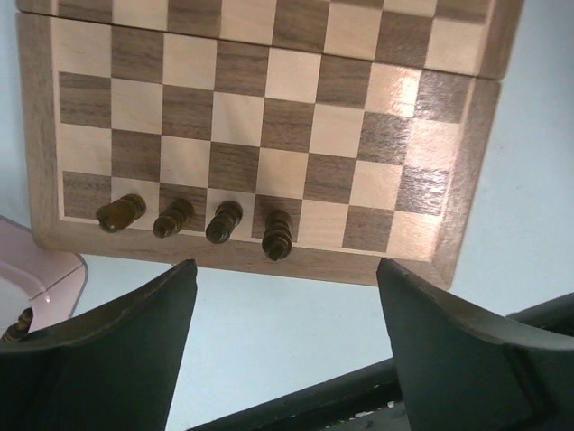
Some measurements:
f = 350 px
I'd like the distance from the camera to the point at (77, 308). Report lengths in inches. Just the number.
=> 10.7
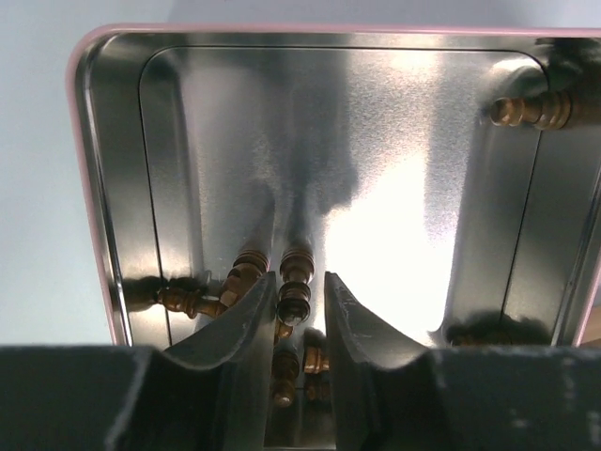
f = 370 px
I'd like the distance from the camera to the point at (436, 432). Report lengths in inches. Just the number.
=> 1.2
